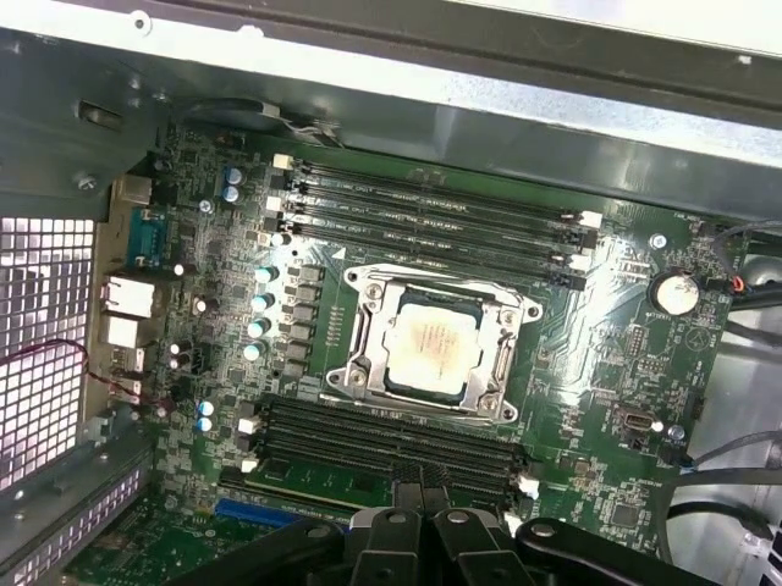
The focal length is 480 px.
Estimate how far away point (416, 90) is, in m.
0.10
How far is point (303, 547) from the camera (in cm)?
10.3
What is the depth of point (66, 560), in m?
0.21
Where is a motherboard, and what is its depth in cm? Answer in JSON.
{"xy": [375, 316], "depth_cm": 25.1}
